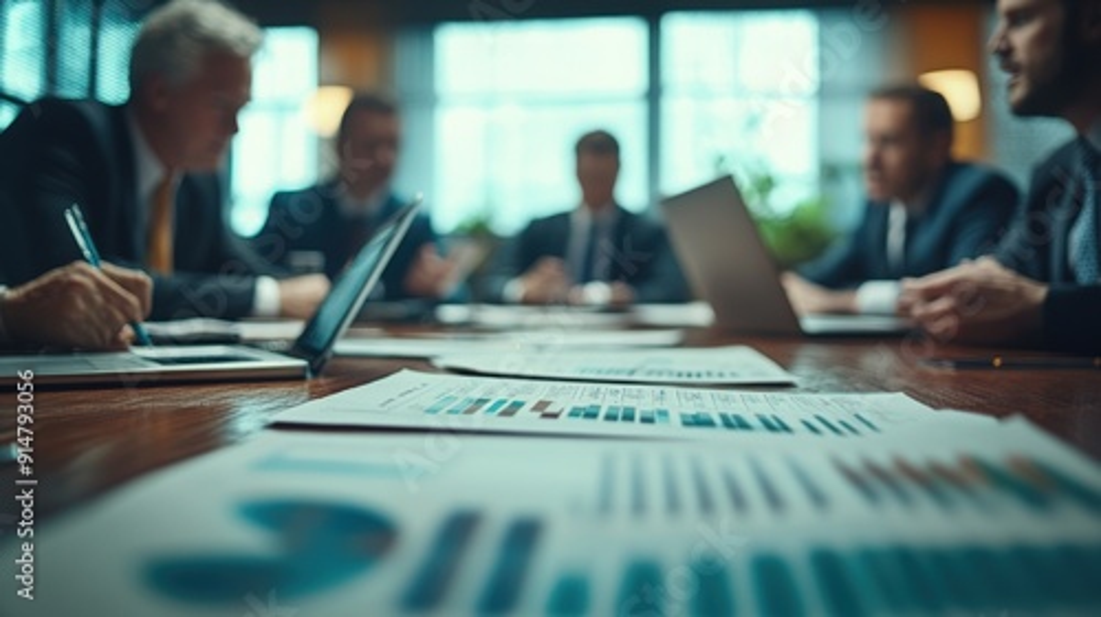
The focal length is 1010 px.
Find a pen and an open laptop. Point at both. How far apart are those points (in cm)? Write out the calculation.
Pen: pixel (95, 258), depth ≈ 91.8 cm
Open laptop: pixel (745, 269), depth ≈ 132.5 cm
Gap across the image ≈ 66.7 cm
Depth gap = 132.5 − 91.8 = 40.7 cm
Distance = √(gap across the image² + depth gap²) = √(66.7² + 40.7²) = 78.1 cm
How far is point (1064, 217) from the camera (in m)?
1.440
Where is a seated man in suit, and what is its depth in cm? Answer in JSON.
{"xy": [906, 210], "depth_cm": 233.4}
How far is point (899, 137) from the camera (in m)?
2.376
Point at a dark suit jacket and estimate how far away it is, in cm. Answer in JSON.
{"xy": [928, 232], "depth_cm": 210.9}
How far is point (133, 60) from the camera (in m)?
1.773
